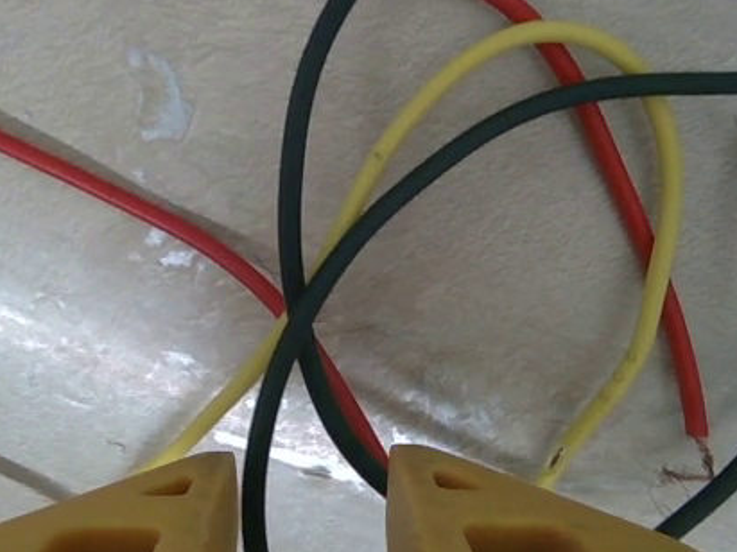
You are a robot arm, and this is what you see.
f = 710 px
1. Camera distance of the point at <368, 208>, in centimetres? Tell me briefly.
I'd say 10.3 centimeters.
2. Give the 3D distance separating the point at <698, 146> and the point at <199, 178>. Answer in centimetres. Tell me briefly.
It comes to 7.7 centimeters.
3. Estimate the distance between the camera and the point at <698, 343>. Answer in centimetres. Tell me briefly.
Looks like 11.9 centimeters.
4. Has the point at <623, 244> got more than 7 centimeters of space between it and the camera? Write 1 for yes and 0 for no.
1
